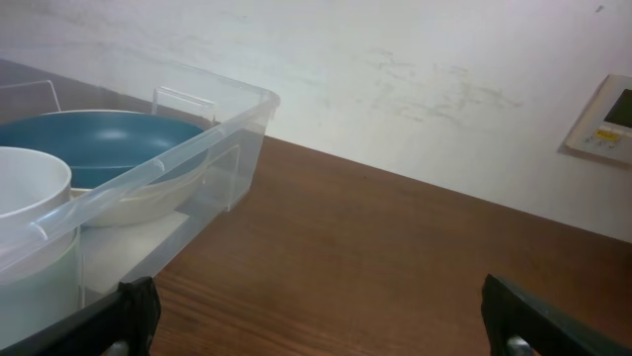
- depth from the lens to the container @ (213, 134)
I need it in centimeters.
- The estimated depth of the container @ (213, 134) from the camera is 28 cm.
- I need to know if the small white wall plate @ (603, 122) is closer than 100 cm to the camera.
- Yes
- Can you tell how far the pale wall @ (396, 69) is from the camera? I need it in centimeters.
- The range from the camera to the pale wall @ (396, 69) is 56 cm.
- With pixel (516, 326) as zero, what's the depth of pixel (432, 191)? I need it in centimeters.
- Taking pixel (516, 326) as the reference, pixel (432, 191) is farther away by 52 cm.
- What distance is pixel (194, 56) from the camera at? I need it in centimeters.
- Seen from the camera, pixel (194, 56) lies at a depth of 61 cm.
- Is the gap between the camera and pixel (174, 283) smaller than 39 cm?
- Yes
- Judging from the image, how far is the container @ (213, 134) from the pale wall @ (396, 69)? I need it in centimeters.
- The vector from the container @ (213, 134) to the pale wall @ (396, 69) has a length of 39 cm.
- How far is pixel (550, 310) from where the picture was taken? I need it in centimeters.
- Pixel (550, 310) has a depth from the camera of 7 cm.
